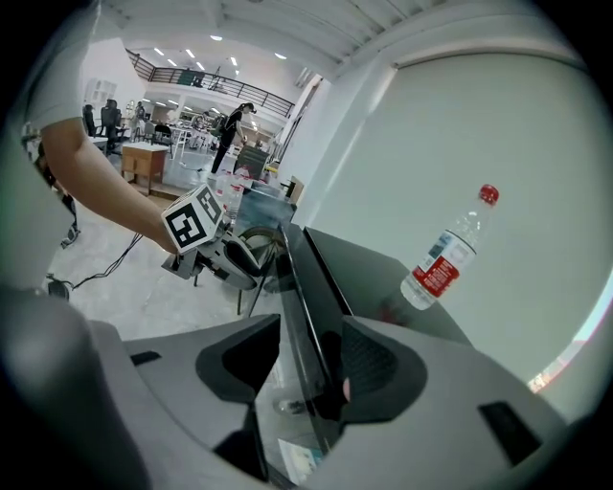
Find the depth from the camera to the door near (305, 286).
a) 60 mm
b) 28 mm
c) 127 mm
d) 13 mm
c
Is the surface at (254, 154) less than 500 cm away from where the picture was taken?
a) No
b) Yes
b
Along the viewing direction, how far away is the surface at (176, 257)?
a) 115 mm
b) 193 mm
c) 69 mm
b
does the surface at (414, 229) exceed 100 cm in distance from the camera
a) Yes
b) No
b
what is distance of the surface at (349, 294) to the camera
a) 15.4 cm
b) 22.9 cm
a
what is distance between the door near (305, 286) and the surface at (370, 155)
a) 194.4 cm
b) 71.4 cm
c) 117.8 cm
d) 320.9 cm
c
